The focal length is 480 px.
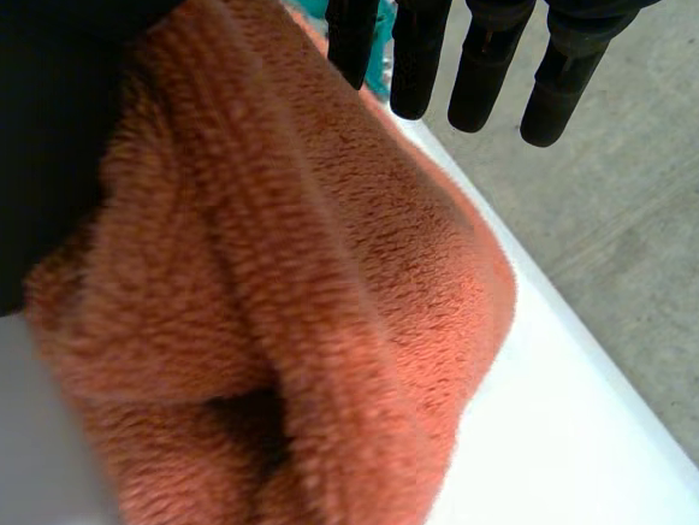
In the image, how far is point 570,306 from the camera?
0.65 m

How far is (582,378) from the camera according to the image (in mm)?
406

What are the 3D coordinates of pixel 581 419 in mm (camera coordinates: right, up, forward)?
(157, -107, 325)

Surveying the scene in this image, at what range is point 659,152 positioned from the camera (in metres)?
0.61

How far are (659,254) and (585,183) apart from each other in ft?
0.43

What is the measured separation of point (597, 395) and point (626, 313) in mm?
257

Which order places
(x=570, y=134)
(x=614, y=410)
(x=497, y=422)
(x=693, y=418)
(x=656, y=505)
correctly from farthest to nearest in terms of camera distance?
(x=570, y=134)
(x=693, y=418)
(x=614, y=410)
(x=656, y=505)
(x=497, y=422)

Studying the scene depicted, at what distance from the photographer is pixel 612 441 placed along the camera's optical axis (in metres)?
0.34

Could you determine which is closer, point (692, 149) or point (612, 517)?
point (612, 517)

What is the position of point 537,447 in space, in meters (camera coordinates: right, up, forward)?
(0.093, -0.092, 0.237)

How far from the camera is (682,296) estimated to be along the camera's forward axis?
58.3 centimetres

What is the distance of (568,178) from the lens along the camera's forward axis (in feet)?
2.21

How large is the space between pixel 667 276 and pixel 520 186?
0.737ft

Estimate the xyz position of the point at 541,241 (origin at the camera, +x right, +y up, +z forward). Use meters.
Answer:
(0.276, 0.030, 0.687)

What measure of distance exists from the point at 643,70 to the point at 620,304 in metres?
0.31

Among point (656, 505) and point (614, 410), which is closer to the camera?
point (656, 505)

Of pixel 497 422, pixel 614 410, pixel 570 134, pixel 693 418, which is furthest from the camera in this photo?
pixel 570 134

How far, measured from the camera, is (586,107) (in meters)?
0.67

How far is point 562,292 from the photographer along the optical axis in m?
0.66

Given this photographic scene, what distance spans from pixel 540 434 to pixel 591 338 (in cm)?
40.9

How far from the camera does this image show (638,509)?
0.29 metres

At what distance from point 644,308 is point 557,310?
0.14 m

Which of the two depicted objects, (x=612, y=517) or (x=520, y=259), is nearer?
(x=612, y=517)
